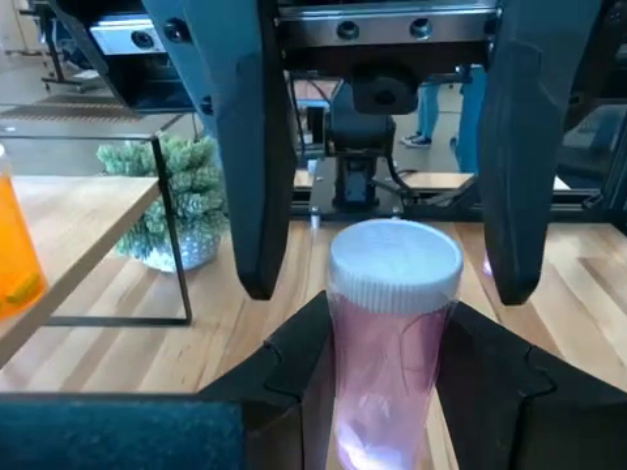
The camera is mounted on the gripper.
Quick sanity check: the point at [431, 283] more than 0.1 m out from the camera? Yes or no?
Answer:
No
